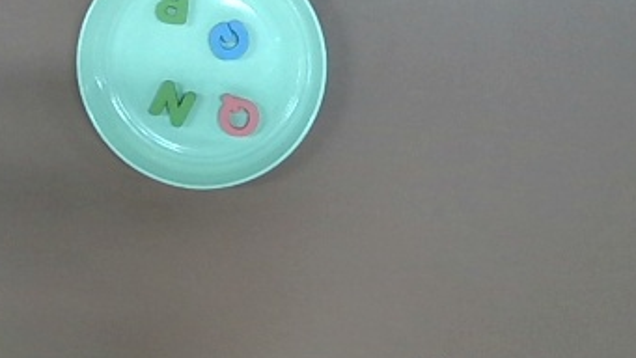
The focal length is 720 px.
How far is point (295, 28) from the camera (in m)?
0.578
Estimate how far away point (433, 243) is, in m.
0.611
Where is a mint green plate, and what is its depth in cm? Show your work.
Position in the image: (202, 41)
Edges: (77, 65), (325, 65)
Apparent span = 325 − 77 = 248 px
Physical span ≈ 19.7 cm
Depth = focal length × physical span ÷ apparent span = 720 × 19.7 ÷ 248 = 57.2 cm
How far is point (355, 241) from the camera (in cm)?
61.5
